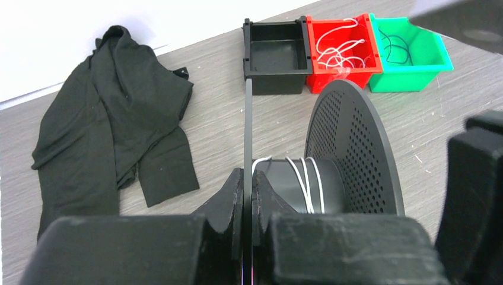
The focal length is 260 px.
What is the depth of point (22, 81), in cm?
54.1
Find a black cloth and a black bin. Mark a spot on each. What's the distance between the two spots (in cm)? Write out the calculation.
Black cloth: pixel (112, 133), depth ≈ 47.0 cm
Black bin: pixel (276, 60), depth ≈ 55.9 cm
Offset across the image ≈ 35.1 cm
Depth offset = 55.9 - 47.0 = 8.9 cm
Distance = sqrt(offset across the image^2 + depth offset^2) = sqrt(35.1^2 + 8.9^2) = 36.2 cm
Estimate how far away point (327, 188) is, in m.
0.167
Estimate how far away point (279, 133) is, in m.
0.491
